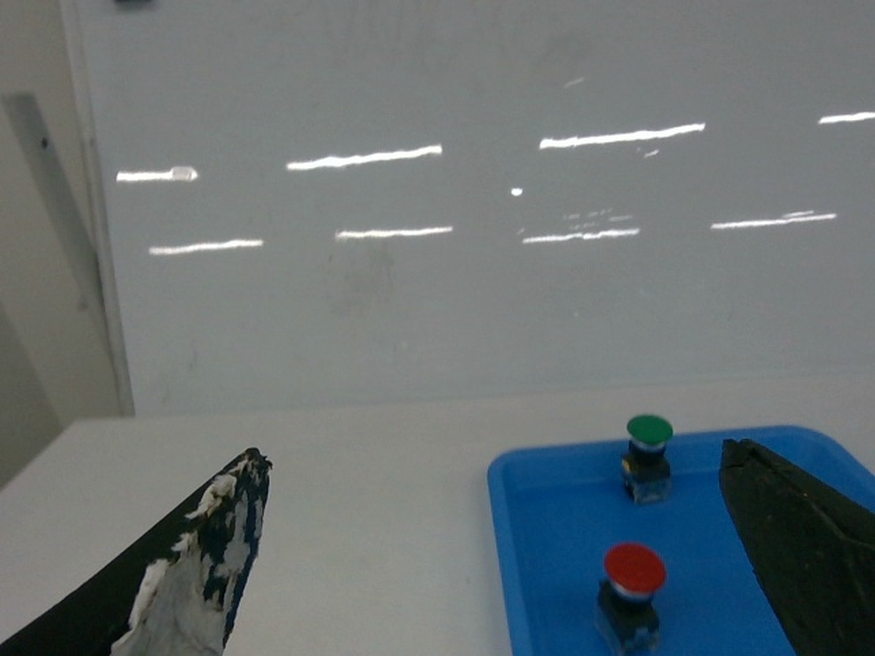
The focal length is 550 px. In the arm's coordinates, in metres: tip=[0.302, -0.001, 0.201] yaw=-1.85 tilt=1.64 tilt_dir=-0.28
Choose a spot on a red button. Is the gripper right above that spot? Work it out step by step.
Red button: pixel (635, 567)
Going straight down, the gripper lands: below the picture
Gap right in the picture ~ 0.090 m
Gap up in the picture ~ 0.165 m
Picture right, in the arm's axes = (cos(yaw), sin(yaw)) = (cos(-1.85), sin(-1.85)) = (-0.276, -0.961)
Picture up, in the arm's axes = (-sin(yaw), cos(yaw)) = (0.961, -0.276)
Move = gap right * picture right + gap up * picture up = 0.090 * (-0.276, -0.961) + 0.165 * (0.961, -0.276) = (0.134, -0.132) m
Goal = tip + move = (0.302, -0.001) + (0.134, -0.132) = (0.436, -0.133) m
Length of the move = sqrt(0.134**2 + (-0.132)**2) = 0.188 m
Lined up (within 0.02 m)? 0.188 >= 0.02, so no
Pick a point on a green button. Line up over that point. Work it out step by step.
Green button: pixel (648, 432)
Going straight down, the gripper lands: below the picture
Gap right in the picture ~ 0.142 m
Gap up in the picture ~ 0.300 m
Picture right, in the arm's axes = (cos(yaw), sin(yaw)) = (cos(-1.85), sin(-1.85)) = (-0.276, -0.961)
Picture up, in the arm's axes = (-sin(yaw), cos(yaw)) = (0.961, -0.276)
Move = gap right * picture right + gap up * picture up = 0.142 * (-0.276, -0.961) + 0.300 * (0.961, -0.276) = (0.249, -0.219) m
Goal = tip + move = (0.302, -0.001) + (0.249, -0.219) = (0.551, -0.220) m
Length of the move = sqrt(0.249**2 + (-0.219)**2) = 0.332 m
Lined up already (within 0.02 m)? 0.332 >= 0.02, so no
